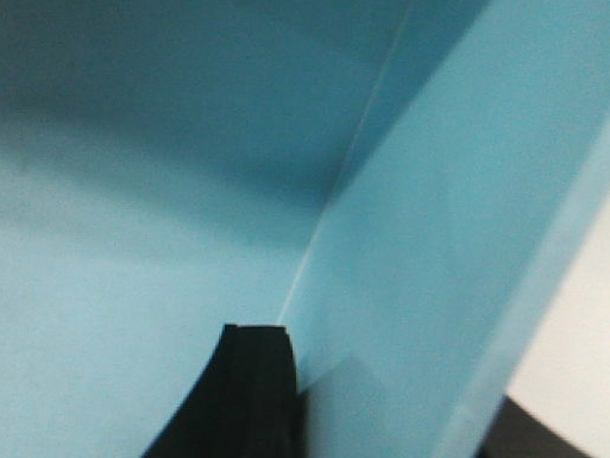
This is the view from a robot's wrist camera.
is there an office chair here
no
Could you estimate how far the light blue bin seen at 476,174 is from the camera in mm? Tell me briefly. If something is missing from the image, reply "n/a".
Roughly 76 mm.
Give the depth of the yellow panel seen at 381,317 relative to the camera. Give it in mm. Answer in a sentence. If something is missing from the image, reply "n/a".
n/a
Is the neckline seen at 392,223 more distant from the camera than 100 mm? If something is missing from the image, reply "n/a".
n/a
